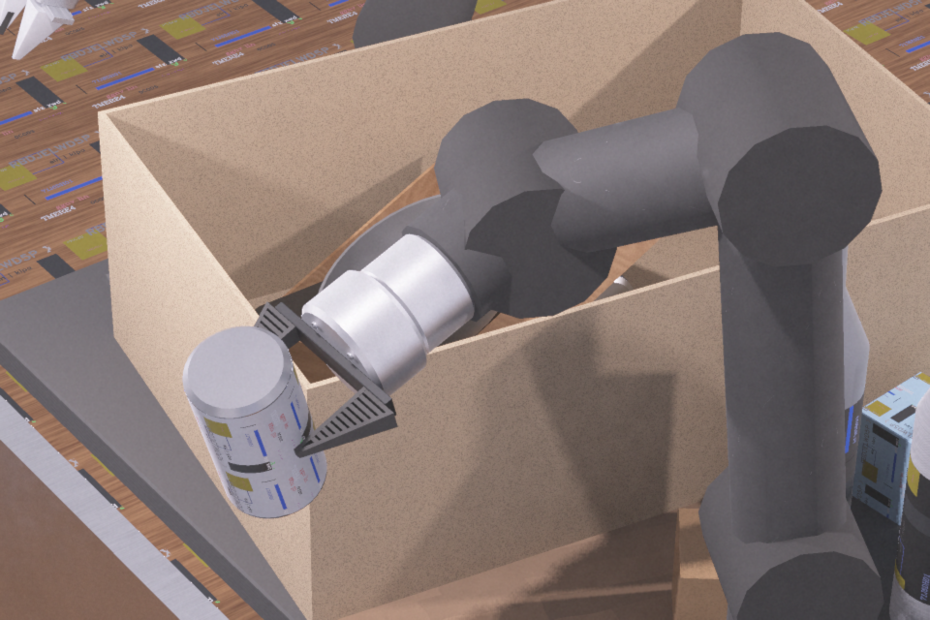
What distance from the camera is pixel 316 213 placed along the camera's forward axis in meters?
2.409

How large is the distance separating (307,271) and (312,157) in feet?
0.374

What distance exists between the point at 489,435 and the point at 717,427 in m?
0.206

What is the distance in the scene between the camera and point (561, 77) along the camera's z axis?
96.58 inches

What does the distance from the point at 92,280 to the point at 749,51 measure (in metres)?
0.914

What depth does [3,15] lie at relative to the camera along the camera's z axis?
258.5cm

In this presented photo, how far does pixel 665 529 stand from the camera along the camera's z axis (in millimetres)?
2194

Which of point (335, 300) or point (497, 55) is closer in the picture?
point (335, 300)

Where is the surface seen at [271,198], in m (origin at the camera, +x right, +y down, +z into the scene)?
(-0.161, -0.093, 2.378)

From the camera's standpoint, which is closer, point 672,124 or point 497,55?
point 672,124

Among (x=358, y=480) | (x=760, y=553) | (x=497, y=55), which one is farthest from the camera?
(x=497, y=55)

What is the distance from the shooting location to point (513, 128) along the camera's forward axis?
1797 mm

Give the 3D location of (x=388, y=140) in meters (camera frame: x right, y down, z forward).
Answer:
(-0.064, -0.142, 2.403)

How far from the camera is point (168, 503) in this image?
221.5 cm

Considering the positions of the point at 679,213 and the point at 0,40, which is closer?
the point at 679,213

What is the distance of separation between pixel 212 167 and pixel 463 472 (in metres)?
0.399

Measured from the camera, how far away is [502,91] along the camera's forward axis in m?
2.431

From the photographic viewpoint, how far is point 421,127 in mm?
2412

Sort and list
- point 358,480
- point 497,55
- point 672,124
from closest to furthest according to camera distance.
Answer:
point 672,124 < point 358,480 < point 497,55

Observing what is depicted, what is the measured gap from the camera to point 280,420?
1698mm

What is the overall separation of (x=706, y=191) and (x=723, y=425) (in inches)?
20.99

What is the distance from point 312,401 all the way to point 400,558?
7.15 inches

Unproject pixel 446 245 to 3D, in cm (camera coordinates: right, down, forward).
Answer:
(-1.2, -4.0, 175.7)
